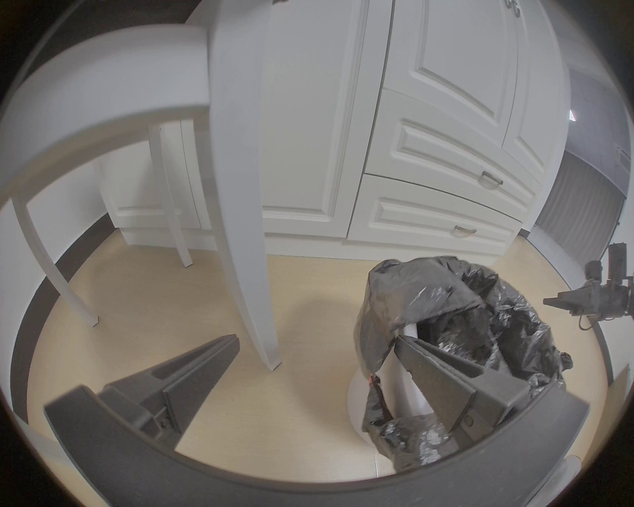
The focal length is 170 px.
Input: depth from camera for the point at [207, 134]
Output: 0.055 meters.
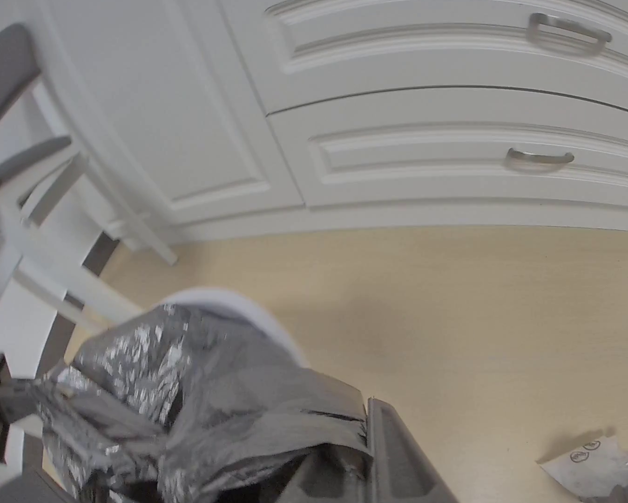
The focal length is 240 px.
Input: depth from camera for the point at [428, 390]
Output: 0.267 meters.
